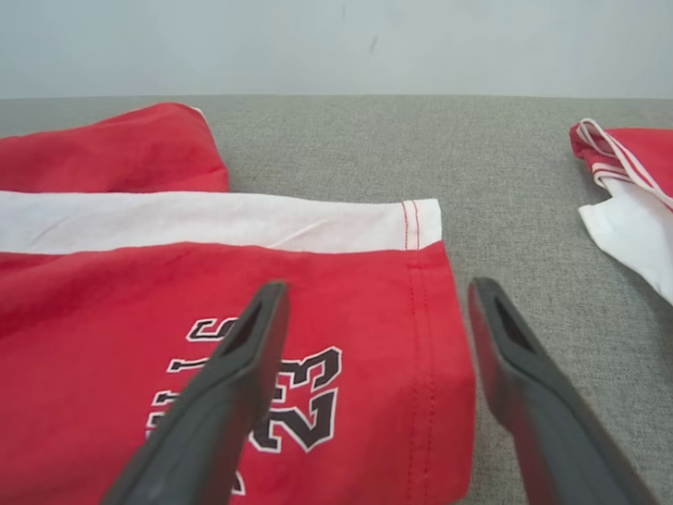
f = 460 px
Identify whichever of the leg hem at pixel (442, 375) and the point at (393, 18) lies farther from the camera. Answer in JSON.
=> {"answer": "point at (393, 18)"}
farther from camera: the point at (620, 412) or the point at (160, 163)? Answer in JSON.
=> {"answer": "point at (160, 163)"}
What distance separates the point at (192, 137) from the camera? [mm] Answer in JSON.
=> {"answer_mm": 233}
